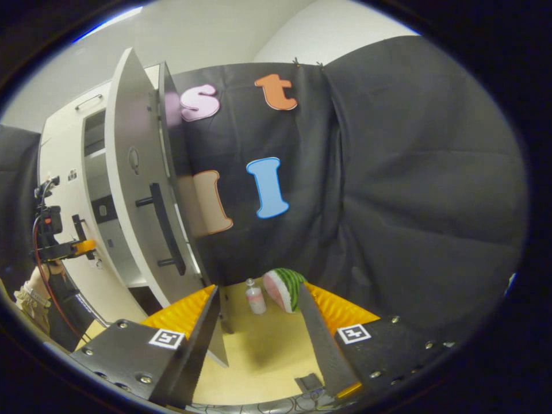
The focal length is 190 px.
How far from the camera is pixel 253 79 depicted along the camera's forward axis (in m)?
0.569

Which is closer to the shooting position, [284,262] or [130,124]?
[130,124]

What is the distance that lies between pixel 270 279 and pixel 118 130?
24.76 inches

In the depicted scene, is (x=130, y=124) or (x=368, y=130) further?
(x=368, y=130)

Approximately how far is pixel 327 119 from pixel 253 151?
0.327 metres

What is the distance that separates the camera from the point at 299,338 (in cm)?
40.9

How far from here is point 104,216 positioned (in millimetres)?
427

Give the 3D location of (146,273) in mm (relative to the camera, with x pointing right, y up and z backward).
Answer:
(-155, -92, -167)

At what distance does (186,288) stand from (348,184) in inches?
24.58

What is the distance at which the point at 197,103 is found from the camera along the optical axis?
1.858ft

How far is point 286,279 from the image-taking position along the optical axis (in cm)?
54.4

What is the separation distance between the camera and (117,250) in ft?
1.463

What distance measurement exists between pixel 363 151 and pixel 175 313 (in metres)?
0.656

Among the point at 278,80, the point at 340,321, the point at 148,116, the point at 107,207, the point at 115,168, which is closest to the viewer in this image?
the point at 340,321

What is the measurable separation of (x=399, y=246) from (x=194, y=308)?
557mm

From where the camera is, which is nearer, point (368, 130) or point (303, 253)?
point (368, 130)

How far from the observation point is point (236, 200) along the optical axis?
0.649 meters

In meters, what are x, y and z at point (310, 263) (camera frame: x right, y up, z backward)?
(0.158, -0.282, -0.772)

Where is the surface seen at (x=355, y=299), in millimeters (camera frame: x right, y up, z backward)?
(364, -452, -655)

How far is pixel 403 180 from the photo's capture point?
421mm

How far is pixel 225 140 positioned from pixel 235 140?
3.6 centimetres

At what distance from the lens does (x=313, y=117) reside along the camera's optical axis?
2.042 feet

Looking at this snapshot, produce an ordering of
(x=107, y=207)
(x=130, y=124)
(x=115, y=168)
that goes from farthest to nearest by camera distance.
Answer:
1. (x=107, y=207)
2. (x=130, y=124)
3. (x=115, y=168)
